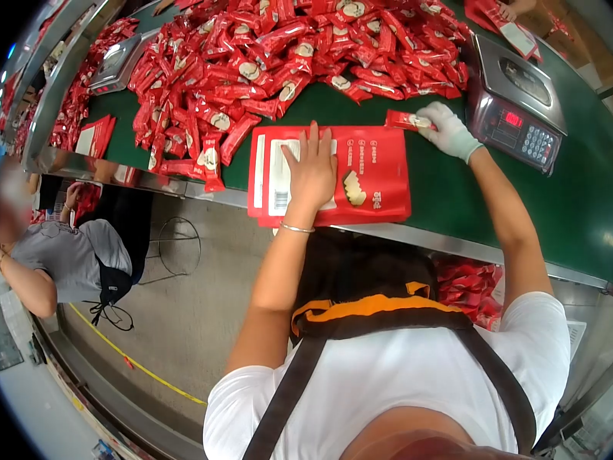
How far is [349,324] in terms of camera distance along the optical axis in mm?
269

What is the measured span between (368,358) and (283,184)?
36.7cm

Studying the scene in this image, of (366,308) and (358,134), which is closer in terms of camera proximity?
(366,308)

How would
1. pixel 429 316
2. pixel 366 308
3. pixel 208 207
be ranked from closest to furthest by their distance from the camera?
1. pixel 429 316
2. pixel 366 308
3. pixel 208 207

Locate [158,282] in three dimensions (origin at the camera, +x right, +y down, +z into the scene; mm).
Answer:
(-931, 326, 1238)

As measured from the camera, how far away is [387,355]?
0.693 feet

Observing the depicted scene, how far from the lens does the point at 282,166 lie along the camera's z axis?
0.477 metres

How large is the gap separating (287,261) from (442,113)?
41.8cm

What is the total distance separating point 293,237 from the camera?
1.309 feet

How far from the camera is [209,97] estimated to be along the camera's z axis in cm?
46.2

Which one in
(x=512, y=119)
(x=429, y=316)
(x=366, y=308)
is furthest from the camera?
(x=512, y=119)

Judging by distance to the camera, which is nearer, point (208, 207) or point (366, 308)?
point (366, 308)

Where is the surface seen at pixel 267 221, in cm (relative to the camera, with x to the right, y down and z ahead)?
(-8.2, -1.9, 49.1)

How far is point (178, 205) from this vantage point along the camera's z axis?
51.10 inches

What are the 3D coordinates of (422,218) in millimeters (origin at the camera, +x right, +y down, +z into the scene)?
(254, -25, 472)

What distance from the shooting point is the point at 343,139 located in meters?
0.457

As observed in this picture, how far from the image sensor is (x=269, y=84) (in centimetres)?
46.3

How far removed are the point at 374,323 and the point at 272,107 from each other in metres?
0.496

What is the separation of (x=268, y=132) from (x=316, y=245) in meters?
0.295

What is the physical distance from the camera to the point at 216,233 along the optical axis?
4.081ft

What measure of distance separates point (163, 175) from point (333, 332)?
22.51 inches

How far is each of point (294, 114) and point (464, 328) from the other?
0.538m

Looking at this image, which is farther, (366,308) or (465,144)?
(465,144)
